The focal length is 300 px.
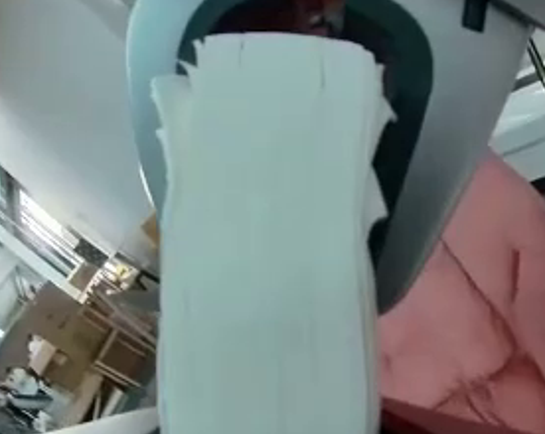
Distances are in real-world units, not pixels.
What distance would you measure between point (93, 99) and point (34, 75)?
51.6 cm

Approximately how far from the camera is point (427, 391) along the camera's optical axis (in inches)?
19.11

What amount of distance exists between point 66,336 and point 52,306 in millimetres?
251

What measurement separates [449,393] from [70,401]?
3.089m

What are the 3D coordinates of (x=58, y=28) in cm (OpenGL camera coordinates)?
(-111.6, 101.8, -126.3)

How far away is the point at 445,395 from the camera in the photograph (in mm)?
474

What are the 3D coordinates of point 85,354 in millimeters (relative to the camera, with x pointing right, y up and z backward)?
(-1455, -1027, -1940)

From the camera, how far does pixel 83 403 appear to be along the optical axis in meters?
1.910

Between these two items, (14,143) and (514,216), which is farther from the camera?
(14,143)

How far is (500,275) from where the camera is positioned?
43.2cm

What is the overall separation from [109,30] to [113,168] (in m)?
0.919

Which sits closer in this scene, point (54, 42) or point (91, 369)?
point (54, 42)

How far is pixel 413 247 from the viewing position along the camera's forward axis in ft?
0.224

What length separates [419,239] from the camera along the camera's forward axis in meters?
0.067

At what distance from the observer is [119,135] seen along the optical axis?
65.59 inches

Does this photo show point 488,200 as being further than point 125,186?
No

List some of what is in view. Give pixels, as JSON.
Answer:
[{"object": "book", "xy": [267, 267]}]

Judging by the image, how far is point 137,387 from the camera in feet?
6.496
